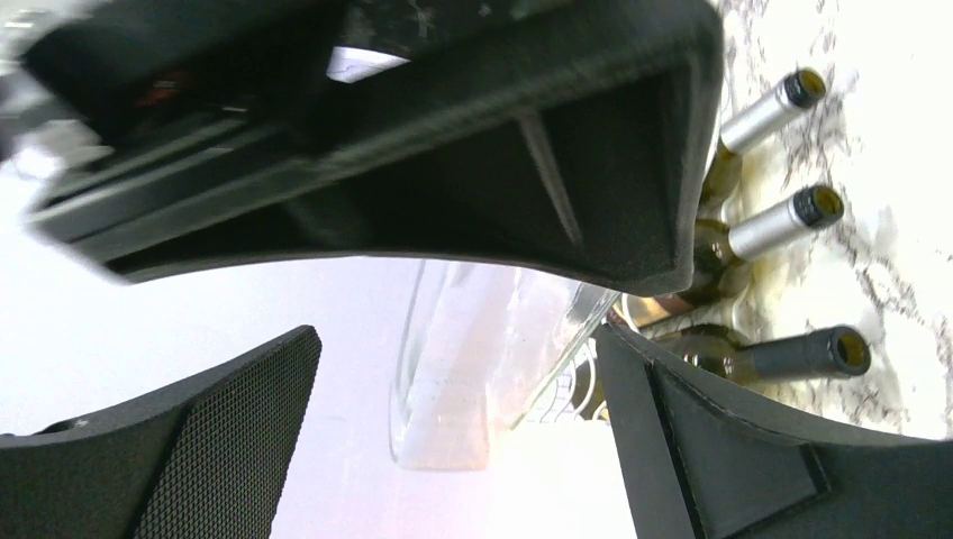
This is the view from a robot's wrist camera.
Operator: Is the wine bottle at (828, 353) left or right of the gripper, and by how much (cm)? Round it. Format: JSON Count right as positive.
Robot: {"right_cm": 20}
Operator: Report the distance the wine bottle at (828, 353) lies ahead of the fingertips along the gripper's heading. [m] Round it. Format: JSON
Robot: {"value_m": 0.06}
